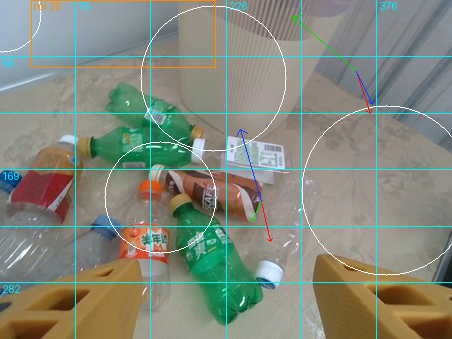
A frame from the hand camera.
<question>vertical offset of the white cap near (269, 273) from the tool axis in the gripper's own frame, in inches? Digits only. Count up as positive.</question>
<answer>-7</answer>
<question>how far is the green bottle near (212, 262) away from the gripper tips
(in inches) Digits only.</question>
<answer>9</answer>
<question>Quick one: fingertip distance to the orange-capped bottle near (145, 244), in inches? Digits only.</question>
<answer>9</answer>
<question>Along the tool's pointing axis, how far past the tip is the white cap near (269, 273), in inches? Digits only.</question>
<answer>6</answer>
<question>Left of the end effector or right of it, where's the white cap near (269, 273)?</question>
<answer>right</answer>
